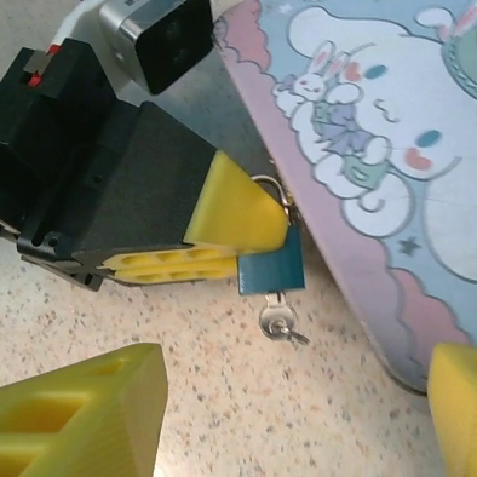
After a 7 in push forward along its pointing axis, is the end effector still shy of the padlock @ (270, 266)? No.
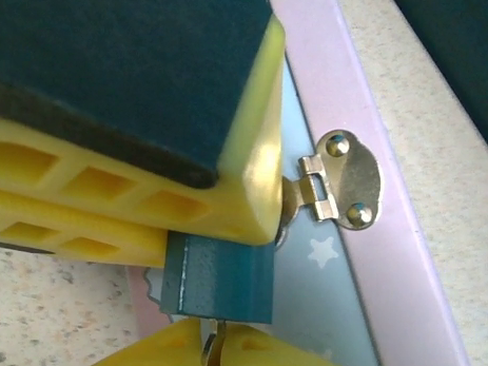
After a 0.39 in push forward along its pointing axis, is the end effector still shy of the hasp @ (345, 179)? Yes.
